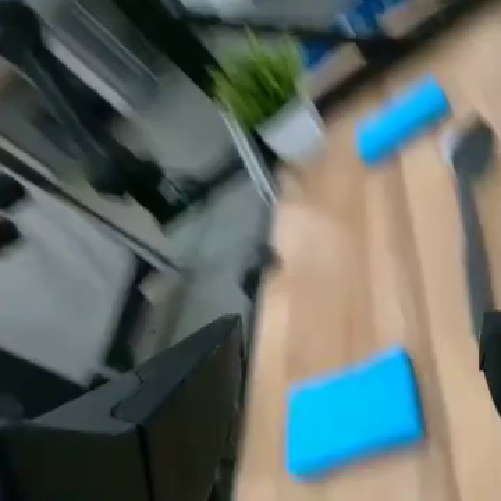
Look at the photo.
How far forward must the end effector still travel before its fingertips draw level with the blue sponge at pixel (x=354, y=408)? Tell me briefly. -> 152 millimeters in the pointing direction.
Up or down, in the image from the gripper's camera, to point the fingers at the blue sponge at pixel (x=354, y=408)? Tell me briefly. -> In the picture, down.
